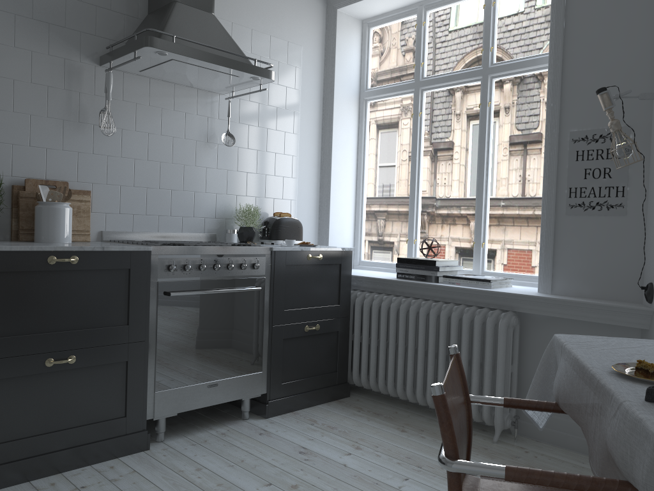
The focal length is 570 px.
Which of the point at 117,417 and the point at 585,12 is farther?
the point at 585,12

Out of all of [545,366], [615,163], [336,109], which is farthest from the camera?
[336,109]

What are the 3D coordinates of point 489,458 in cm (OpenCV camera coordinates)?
(84, 110, 294)

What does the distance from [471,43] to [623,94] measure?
57.8 inches

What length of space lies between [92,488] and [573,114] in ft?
9.91

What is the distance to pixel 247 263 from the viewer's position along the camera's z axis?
3282 millimetres

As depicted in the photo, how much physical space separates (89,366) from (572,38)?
303 centimetres

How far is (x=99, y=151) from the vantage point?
3.26m

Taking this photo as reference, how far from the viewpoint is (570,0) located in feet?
10.2

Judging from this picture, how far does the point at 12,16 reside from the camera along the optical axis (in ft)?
9.56

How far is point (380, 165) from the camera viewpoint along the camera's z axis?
454 centimetres

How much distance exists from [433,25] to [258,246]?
7.09 feet

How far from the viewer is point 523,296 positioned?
3.12 meters

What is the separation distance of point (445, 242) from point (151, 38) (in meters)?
2.37

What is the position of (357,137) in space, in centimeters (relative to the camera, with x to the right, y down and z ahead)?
(25, -88, 466)

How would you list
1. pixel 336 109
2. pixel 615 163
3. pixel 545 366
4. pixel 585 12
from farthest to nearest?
pixel 336 109
pixel 585 12
pixel 615 163
pixel 545 366

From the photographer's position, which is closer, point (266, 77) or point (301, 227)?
point (266, 77)

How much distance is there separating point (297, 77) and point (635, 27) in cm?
228

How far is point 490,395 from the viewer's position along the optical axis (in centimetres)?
320

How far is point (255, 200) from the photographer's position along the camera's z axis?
406 cm

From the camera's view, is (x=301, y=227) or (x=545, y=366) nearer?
(x=545, y=366)

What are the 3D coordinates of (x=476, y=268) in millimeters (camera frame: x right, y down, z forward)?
(1021, 160, 3877)

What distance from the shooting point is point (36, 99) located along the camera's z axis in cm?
301
